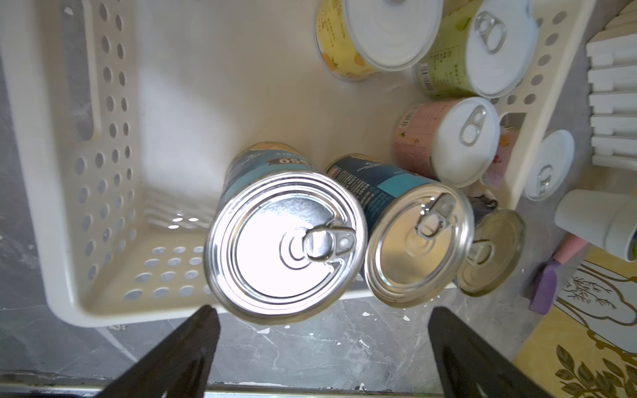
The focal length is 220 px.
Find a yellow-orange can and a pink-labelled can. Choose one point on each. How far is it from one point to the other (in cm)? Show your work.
Yellow-orange can: at (375, 36), depth ~ 15.2 cm
Pink-labelled can: at (445, 138), depth ~ 19.4 cm
Offset in the image plane ~ 9.1 cm
Depth offset = 19.4 - 15.2 = 4.2 cm
Distance = sqrt(offset in the image plane**2 + depth offset**2) = sqrt(9.1**2 + 4.2**2) = 10.0 cm
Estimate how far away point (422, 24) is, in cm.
15.7
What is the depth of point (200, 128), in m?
0.185
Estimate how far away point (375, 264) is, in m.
0.144
